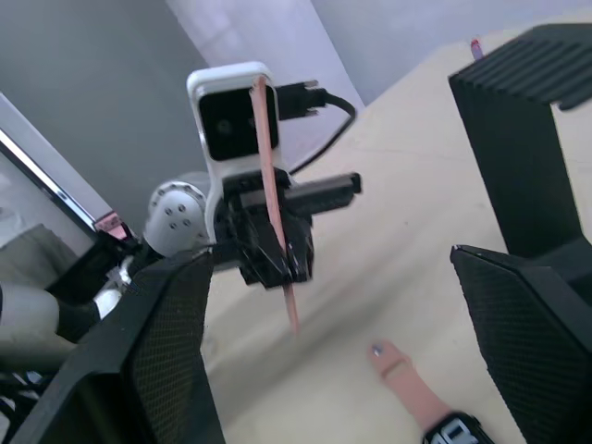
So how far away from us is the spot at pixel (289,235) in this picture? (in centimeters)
18.0cm.

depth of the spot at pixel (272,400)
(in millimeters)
307mm.

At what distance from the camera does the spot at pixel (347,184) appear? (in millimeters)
203mm.

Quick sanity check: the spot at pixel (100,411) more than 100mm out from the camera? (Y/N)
N.

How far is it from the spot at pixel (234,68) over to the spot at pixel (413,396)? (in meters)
0.236m.

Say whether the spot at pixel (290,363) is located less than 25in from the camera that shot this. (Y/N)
Y.

